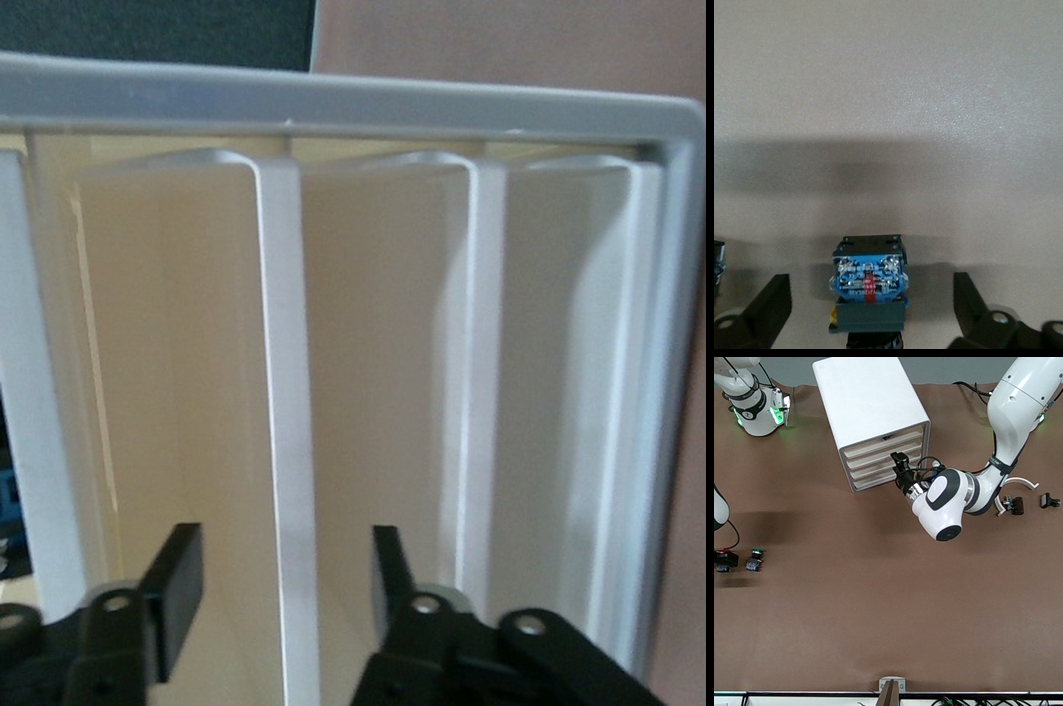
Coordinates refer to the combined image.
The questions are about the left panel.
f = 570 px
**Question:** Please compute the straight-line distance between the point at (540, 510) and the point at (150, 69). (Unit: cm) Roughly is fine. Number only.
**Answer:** 23

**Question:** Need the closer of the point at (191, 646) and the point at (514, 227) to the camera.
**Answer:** point at (514, 227)

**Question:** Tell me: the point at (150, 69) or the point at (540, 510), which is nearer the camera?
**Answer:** point at (150, 69)

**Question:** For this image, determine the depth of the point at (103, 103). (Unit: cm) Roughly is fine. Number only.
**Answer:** 12

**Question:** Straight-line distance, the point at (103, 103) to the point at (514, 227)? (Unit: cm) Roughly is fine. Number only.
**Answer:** 13

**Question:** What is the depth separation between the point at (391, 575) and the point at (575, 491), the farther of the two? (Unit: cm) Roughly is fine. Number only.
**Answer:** 12

